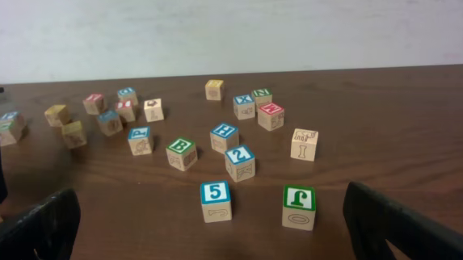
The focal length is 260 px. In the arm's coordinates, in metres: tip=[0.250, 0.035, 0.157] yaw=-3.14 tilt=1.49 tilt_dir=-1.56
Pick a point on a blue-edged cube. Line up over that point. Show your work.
Blue-edged cube: pixel (225, 132)
Spot straight below the gripper: below the image
Error right in the image ≈ 0.009 m
Error up in the image ≈ 0.241 m
Image right, in the arm's axes = (cos(yaw), sin(yaw)) = (cos(-3.14), sin(-3.14)) = (-1.000, -0.002)
Image up, in the arm's axes = (-sin(yaw), cos(yaw)) = (0.002, -1.000)
Move = error right * image right + error up * image up = 0.009 * (-1.000, -0.002) + 0.241 * (0.002, -1.000) = (-0.009, -0.241) m
Goal = tip + move = (0.250, 0.035) + (-0.009, -0.241) = (0.241, -0.206) m
Distance to move = sqrt((-0.009)^2 + (-0.241)^2) = 0.241 m
Lined up before the move (within 0.02 m)? 0.241 >= 0.02, so no
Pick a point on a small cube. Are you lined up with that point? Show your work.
Small cube: pixel (304, 140)
Spot straight below the gripper: below the image
Error right in the image ≈ 0.106 m
Error up in the image ≈ 0.211 m
Image right, in the arm's axes = (cos(yaw), sin(yaw)) = (cos(-3.14), sin(-3.14)) = (-1.000, -0.002)
Image up, in the arm's axes = (-sin(yaw), cos(yaw)) = (0.002, -1.000)
Move = error right * image right + error up * image up = 0.106 * (-1.000, -0.002) + 0.211 * (0.002, -1.000) = (-0.106, -0.211) m
Goal = tip + move = (0.250, 0.035) + (-0.106, -0.211) = (0.144, -0.176) m
Distance to move = sqrt((-0.106)^2 + (-0.211)^2) = 0.236 m
Lined up (within 0.02 m)? 0.236 >= 0.02, so no
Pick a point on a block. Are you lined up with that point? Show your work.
Block: pixel (299, 208)
Spot straight below the gripper: below the image
Error right in the image ≈ 0.071 m
Error up in the image ≈ 0.110 m
Image right, in the arm's axes = (cos(yaw), sin(yaw)) = (cos(-3.14), sin(-3.14)) = (-1.000, -0.002)
Image up, in the arm's axes = (-sin(yaw), cos(yaw)) = (0.002, -1.000)
Move = error right * image right + error up * image up = 0.071 * (-1.000, -0.002) + 0.110 * (0.002, -1.000) = (-0.071, -0.110) m
Goal = tip + move = (0.250, 0.035) + (-0.071, -0.110) = (0.179, -0.075) m
Distance to move = sqrt((-0.071)^2 + (-0.110)^2) = 0.131 m
Lined up (within 0.02 m)? 0.131 >= 0.02, so no
